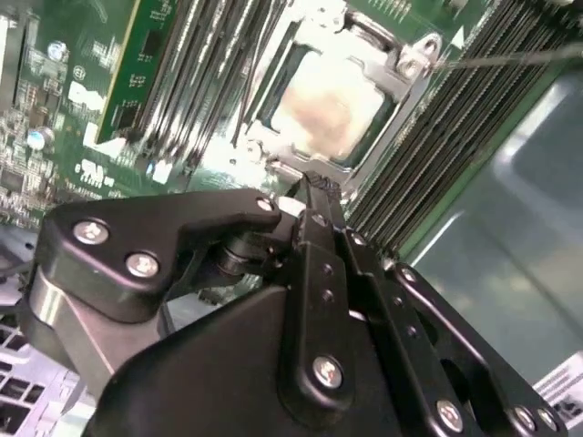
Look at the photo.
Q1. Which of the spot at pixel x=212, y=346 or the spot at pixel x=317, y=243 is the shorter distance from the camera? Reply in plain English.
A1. Looks like the spot at pixel x=212, y=346.

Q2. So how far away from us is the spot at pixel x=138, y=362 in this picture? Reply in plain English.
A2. 5.6 centimetres.

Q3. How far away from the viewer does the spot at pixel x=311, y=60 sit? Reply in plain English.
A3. I'd say 16.0 centimetres.

